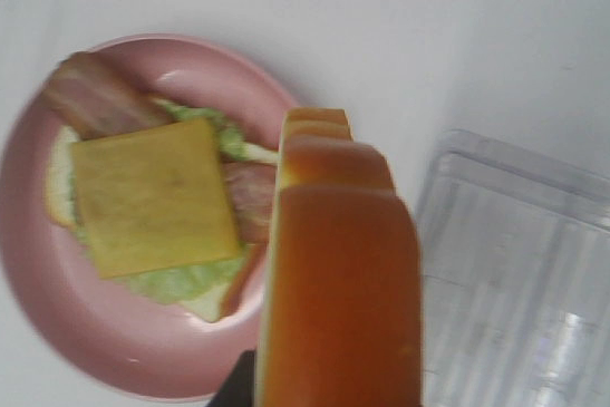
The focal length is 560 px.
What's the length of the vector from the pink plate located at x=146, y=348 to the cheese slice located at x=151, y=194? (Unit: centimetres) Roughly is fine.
10 centimetres

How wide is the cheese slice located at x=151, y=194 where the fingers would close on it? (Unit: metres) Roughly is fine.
Around 0.09 metres across.

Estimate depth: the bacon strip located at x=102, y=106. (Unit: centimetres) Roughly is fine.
32 centimetres from the camera.

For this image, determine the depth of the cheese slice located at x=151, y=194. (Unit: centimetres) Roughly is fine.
31 centimetres.

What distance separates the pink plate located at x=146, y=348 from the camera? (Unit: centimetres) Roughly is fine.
34 centimetres, roughly.

